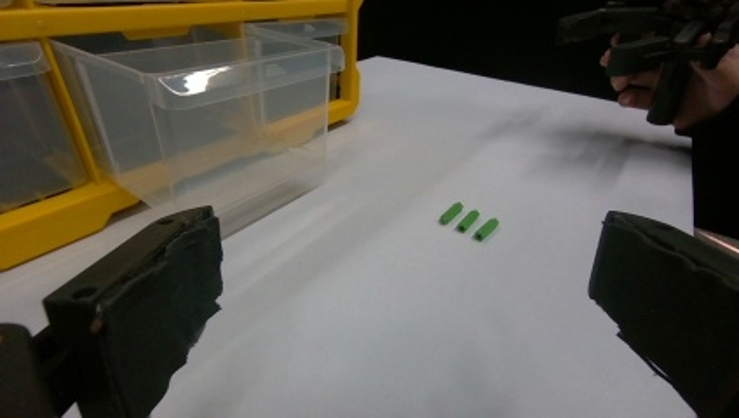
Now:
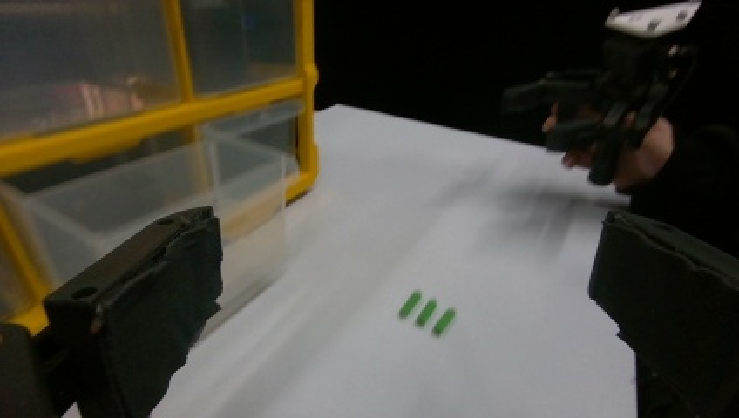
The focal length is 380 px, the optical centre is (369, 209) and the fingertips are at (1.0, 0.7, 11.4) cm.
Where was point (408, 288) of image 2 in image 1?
[448, 201]
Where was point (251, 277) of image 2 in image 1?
[291, 184]
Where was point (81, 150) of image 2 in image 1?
[132, 27]
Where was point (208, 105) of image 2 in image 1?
[255, 4]
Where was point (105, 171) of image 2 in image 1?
[155, 46]
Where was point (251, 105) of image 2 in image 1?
[296, 15]
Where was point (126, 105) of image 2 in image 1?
out of view
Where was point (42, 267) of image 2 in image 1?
[96, 127]
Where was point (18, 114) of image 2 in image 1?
out of view
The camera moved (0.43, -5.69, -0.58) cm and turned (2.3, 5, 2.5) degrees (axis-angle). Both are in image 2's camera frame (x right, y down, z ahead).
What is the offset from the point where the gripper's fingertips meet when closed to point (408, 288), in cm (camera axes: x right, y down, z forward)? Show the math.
Match in image 1: (448, 201)
Lens distortion: small
Corrected for the turn = (448, 201) rotated by (-2.3, -5, -2.5) degrees = (414, 214)
Parallax in y = 214 - 288 = -74 px
Pixels from centre = 214 - 209 = 5 px
Depth = (focal length * move down - pixels from centre * move ahead) / parallax = (380 * (-5.69) - 5 * (-0.58)) / (-74) = (-2162.2 - (-2.9)) / (-74) = -2159.3 / (-74) = 29.2 cm
Right of the camera = (x - centre x) * depth / focal length = (408 - 369) * 29.2 / 380 = 3.0 cm
Down from the camera = (y - centre y) * depth / focal length = (288 - 209) * 29.2 / 380 = 6.1 cm
Offset = (right, down, depth) - fingertips = (3.0, 6.1, 29.2) - (1.0, 0.7, 11.4) = (2.0, 5.4, 17.8) cm
Would closing now pinch that exact spot? no
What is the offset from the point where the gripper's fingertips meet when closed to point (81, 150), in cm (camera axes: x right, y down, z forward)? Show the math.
Match in image 1: (132, 27)
Lens distortion: small
Corrected for the turn = (132, 27) rotated by (-2.3, -5, -2.5) degrees = (80, 46)
Parallax in y = 46 - 150 = -104 px
Pixels from centre = 46 - 209 = -163 px
Depth = (focal length * move down - pixels from centre * move ahead) / parallax = (380 * (-5.69) - (-163) * (-0.58)) / (-104) = (-2162.2 - 94.54) / (-104) = -2256.74 / (-104) = 21.7 cm
Right of the camera ~ -16.7 cm
Down from the camera ~ -3.4 cm
Offset = (right, down, depth) - fingertips = (-16.7, -3.4, 21.7) - (1.0, 0.7, 11.4) = (-17.7, -4.1, 10.3) cm
Would closing now pinch that exact spot? no
